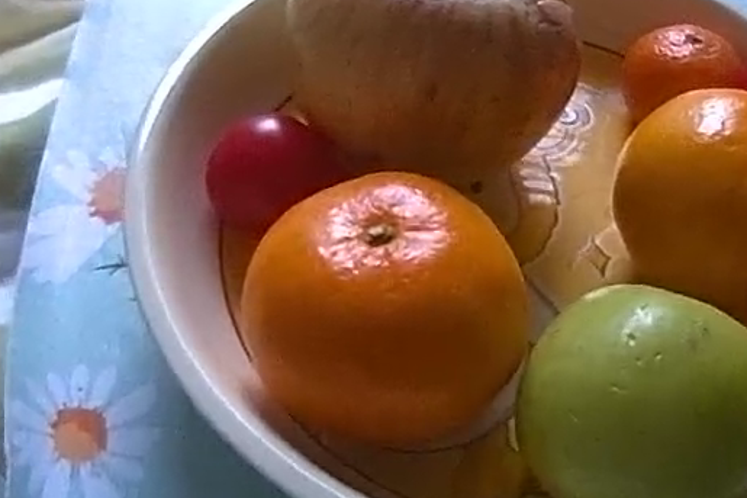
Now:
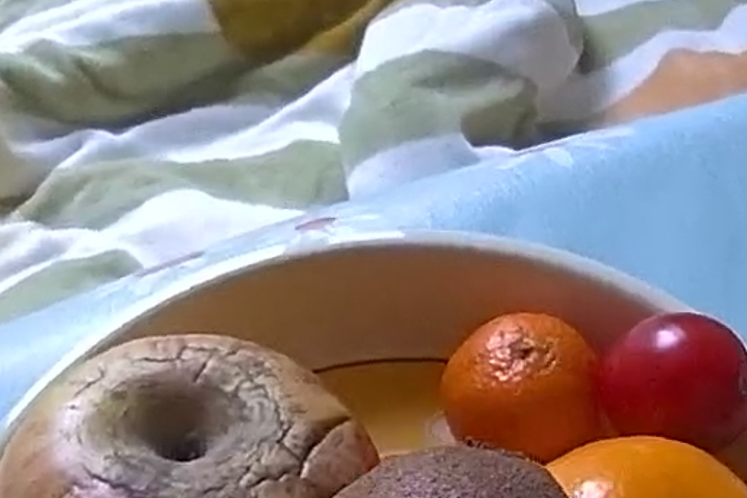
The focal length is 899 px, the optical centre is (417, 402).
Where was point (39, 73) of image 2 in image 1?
out of view
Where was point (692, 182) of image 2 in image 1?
out of view
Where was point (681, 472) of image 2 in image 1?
out of view
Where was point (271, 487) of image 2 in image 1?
out of view
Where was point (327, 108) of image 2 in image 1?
out of view
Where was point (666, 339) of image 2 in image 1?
out of view
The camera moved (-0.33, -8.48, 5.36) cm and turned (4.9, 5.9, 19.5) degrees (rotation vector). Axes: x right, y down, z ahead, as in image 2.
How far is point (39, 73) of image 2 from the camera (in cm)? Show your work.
Match in image 1: out of view, so can't triangulate
Estimated depth ≈ 53.0 cm
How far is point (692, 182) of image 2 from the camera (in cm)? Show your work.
Match in image 1: out of view, so can't triangulate
Estimated depth ≈ 26.7 cm
